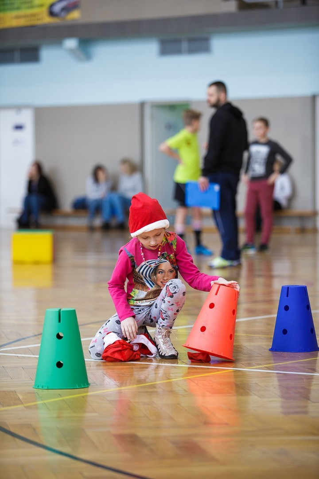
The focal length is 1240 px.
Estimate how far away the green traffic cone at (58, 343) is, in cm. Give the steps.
Edges: (62, 308), (62, 389)
True span ≈ 27.9 cm
Span in pixels = 389 − 308 = 81 px
Depth = focal length × true span ÷ span in pixels = 1240 × 27.9 ÷ 81 = 427.1 cm
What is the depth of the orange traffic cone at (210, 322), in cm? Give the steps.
Edges: (213, 284), (208, 361)
True span ≈ 31.5 cm
Span in pixels = √((213 − 208)² + (361 − 284)²) = 77 px
Depth = focal length × true span ÷ span in pixels = 1240 × 31.5 ÷ 77 = 507.3 cm
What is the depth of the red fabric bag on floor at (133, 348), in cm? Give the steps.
Edges: (103, 348), (156, 348)
True span ≈ 21.6 cm
Span in pixels = 156 − 103 = 53 px
Depth = focal length × true span ÷ span in pixels = 1240 × 21.6 ÷ 53 = 505.4 cm
